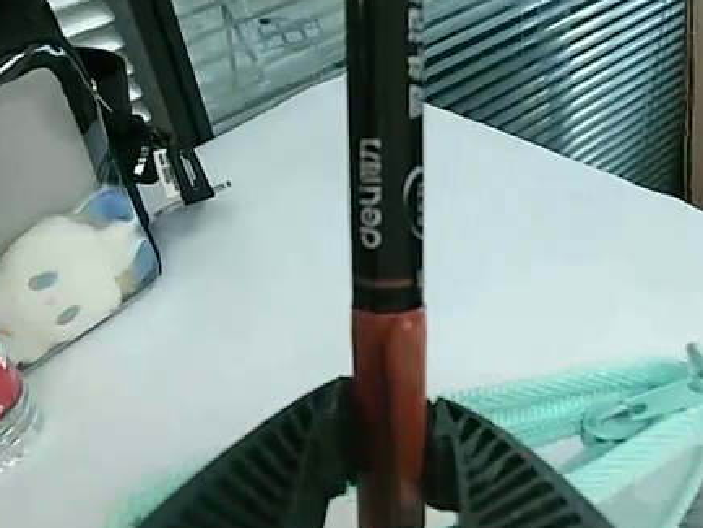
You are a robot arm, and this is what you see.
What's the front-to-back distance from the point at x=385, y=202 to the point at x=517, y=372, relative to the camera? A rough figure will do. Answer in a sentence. Depth-wise, the point at x=517, y=372 exceeds the point at x=385, y=202 by 0.28 m.
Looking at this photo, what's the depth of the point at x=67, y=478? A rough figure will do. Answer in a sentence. Measured from the camera, the point at x=67, y=478 is 0.40 m away.
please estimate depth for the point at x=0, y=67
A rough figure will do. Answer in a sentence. From where the picture was taken, the point at x=0, y=67 is about 0.41 m away.
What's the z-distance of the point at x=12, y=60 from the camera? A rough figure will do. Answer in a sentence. In camera coordinates, the point at x=12, y=60 has a depth of 0.41 m.
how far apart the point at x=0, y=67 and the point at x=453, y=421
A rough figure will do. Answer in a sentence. A string stretched from the point at x=0, y=67 to the point at x=453, y=421 would measure 0.37 m.
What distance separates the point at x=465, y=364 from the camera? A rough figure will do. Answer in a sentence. In camera coordinates, the point at x=465, y=364 has a depth of 0.41 m.
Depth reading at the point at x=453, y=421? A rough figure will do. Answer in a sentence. The point at x=453, y=421 sits 0.13 m from the camera.
